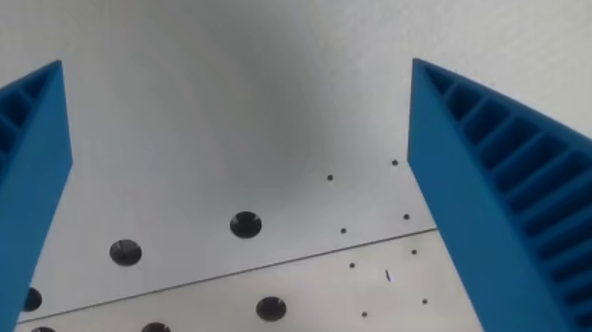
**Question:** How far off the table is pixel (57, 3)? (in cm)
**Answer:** 0.0cm

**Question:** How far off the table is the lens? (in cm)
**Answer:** 41.0cm

